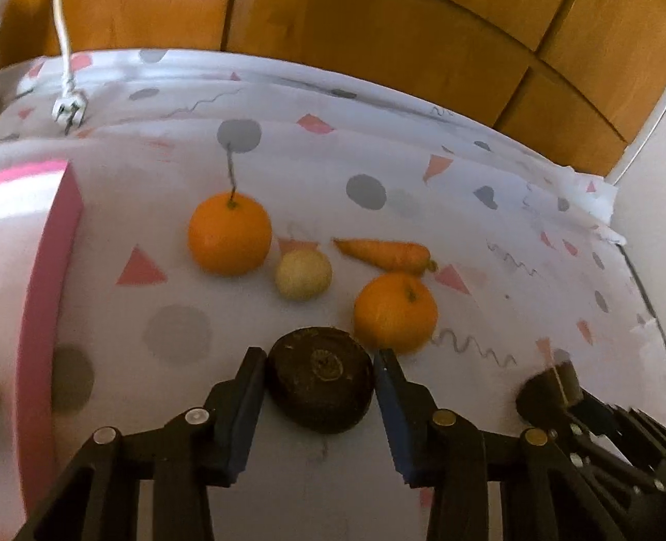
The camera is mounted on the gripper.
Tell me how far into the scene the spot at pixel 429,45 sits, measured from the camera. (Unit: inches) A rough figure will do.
12 in.
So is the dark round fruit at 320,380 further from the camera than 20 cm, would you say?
No.
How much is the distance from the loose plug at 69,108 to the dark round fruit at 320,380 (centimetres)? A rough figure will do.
27 cm.
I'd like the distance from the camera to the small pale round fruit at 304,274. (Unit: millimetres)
141 mm.
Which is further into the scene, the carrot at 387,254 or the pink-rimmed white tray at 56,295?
The carrot.
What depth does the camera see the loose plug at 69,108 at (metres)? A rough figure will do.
0.16 m.
